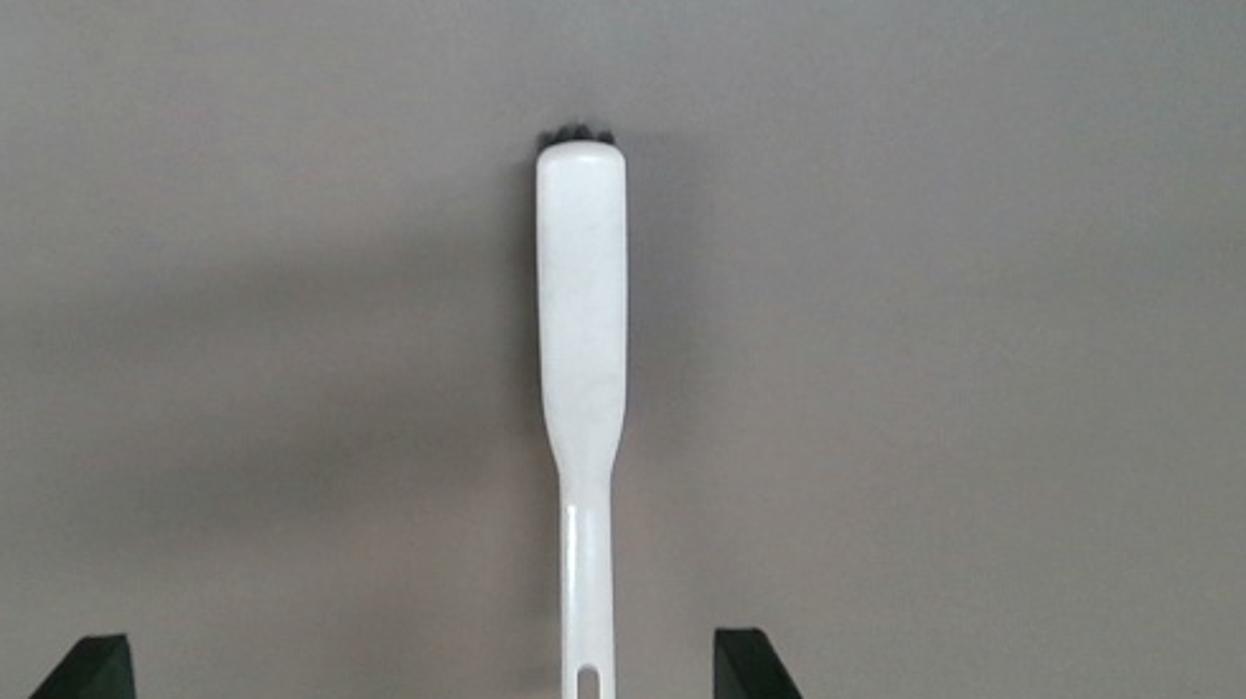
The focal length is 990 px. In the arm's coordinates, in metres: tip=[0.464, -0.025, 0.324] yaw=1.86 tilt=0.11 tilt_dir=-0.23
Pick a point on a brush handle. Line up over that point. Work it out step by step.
Brush handle: at (581, 255)
Spot straight below the gripper: (496, 274)
Offset right in the picture ≈ 0.038 m
Offset up in the picture ≈ 0.017 m
Picture right, in the arm's axes = (cos(yaw), sin(yaw)) = (cos(1.86), sin(1.86)) = (-0.285, 0.958)
Picture up, in the arm's axes = (-sin(yaw), cos(yaw)) = (-0.958, -0.285)
Move = offset right · picture right + offset up · picture up = 0.038 · (-0.285, 0.958) + 0.017 · (-0.958, -0.285) = (-0.027, 0.032) m
Goal = tip + move = (0.464, -0.025) + (-0.027, 0.032) = (0.437, 0.007) m
Length of the move = √((-0.027)² + 0.032²) = 0.042 m
Lined up to begin with (within 0.02 m)? 0.042 ≥ 0.02, so no
